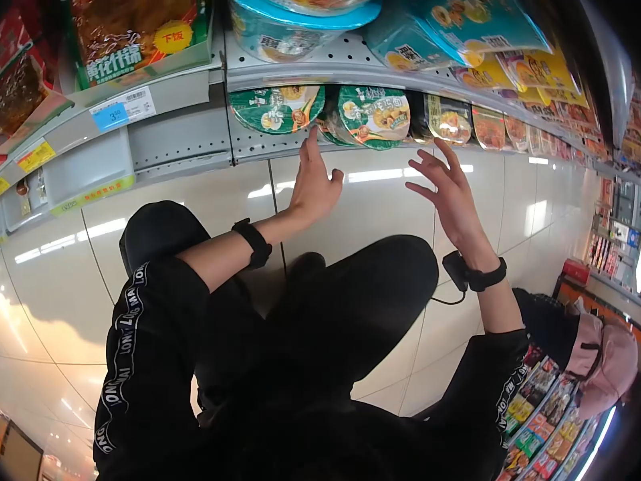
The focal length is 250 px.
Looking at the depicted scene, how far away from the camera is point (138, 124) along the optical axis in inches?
14.48

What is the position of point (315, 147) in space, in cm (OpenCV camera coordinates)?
(-0.6, -15.1, 38.0)

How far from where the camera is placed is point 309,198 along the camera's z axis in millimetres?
354

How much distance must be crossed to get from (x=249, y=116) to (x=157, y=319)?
0.900 feet

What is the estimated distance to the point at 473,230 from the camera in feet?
0.919

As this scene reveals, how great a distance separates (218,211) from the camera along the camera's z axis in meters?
0.722

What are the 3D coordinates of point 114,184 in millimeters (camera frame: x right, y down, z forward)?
(-397, -110, 340)

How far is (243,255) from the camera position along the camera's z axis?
30.9 cm

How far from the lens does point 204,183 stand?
63.6 centimetres

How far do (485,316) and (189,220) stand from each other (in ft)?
1.577

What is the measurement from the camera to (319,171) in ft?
1.205

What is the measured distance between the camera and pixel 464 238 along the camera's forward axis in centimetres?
29.7

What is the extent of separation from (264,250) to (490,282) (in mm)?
338

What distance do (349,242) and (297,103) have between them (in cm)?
58.4

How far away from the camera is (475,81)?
0.868 ft

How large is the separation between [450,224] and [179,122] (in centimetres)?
54.0

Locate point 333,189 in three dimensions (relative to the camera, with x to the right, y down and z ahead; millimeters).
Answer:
(21, -78, 371)
